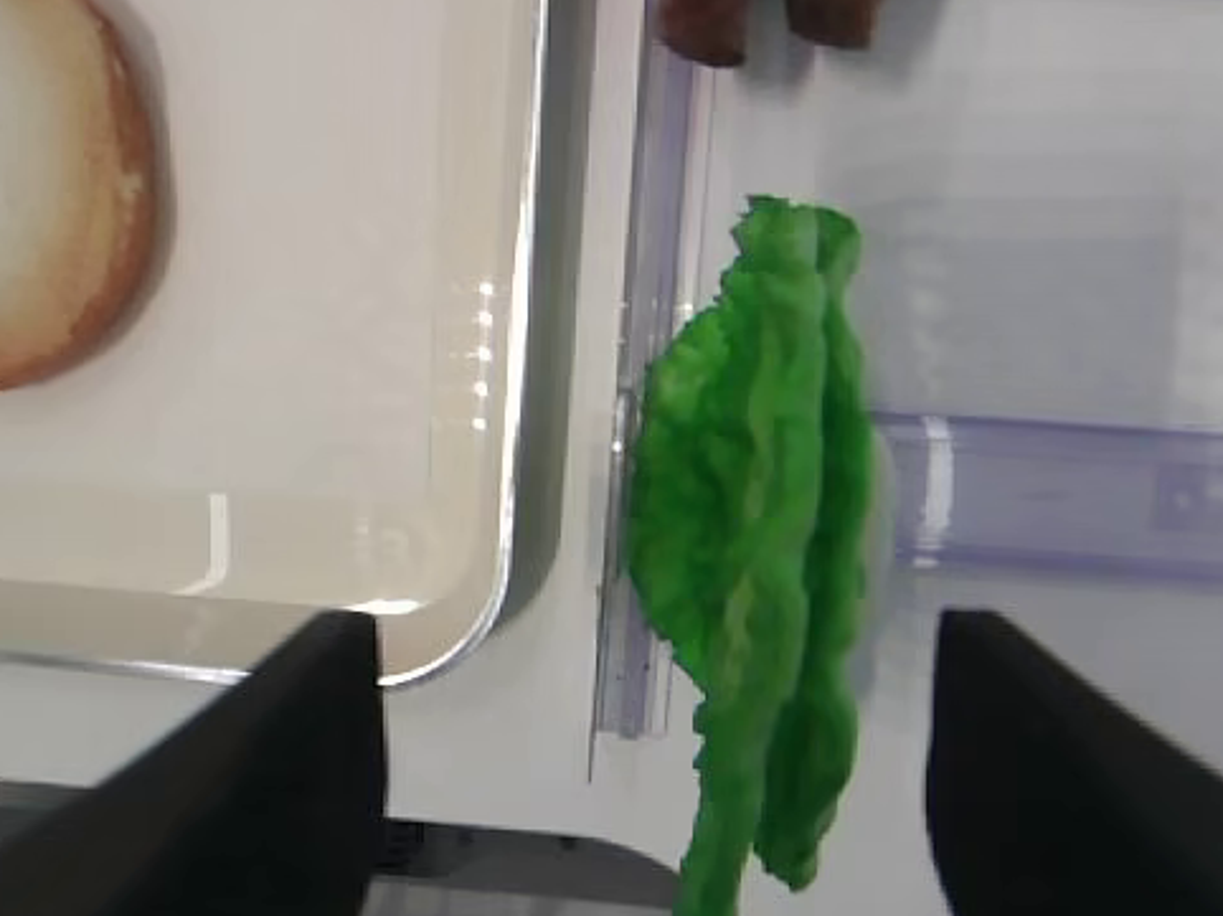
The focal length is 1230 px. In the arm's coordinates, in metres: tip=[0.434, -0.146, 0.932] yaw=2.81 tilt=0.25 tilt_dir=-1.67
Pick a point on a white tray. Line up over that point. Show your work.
White tray: pixel (287, 445)
Going straight down, the gripper lands at: (689, 469)
Gap right in the picture ≈ -0.090 m
Gap up in the picture ≈ 0.001 m
Picture right, in the arm's axes = (cos(yaw), sin(yaw)) = (cos(2.81), sin(2.81)) = (-0.946, 0.326)
Picture up, in the arm's axes = (-sin(yaw), cos(yaw)) = (-0.326, -0.946)
Move = gap right · picture right + gap up · picture up = -0.090 · (-0.946, 0.326) + 0.001 · (-0.326, -0.946) = (0.085, -0.030) m
Goal = tip + move = (0.434, -0.146) + (0.085, -0.030) = (0.519, -0.176) m
Distance to move = √(0.085² + (-0.030)²) = 0.090 m
Lined up before the move (within 0.02 m)? 0.090 ≥ 0.02, so no
